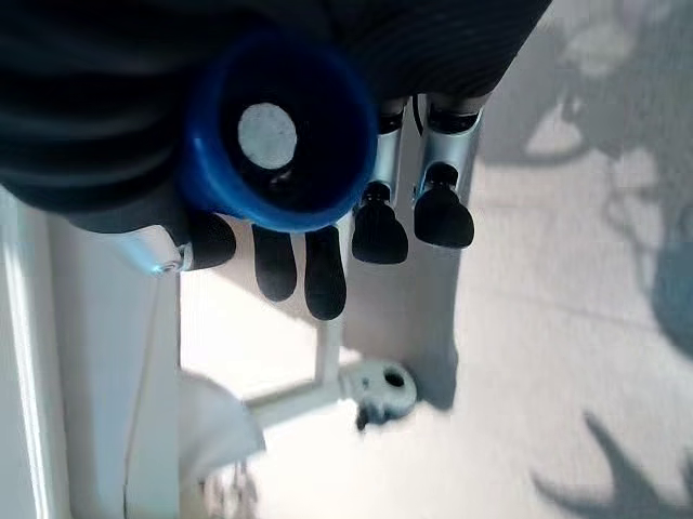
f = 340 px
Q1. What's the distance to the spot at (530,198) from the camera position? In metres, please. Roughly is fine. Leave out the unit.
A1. 0.48

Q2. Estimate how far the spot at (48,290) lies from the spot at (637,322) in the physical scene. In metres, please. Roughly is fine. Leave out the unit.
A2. 0.58

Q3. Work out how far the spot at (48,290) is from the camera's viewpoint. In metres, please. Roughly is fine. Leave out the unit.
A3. 0.24

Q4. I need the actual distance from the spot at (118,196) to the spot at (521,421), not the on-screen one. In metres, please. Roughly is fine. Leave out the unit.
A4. 0.57

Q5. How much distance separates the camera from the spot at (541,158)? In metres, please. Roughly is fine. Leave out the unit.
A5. 0.47

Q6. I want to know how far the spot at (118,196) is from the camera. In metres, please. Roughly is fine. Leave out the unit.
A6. 0.06

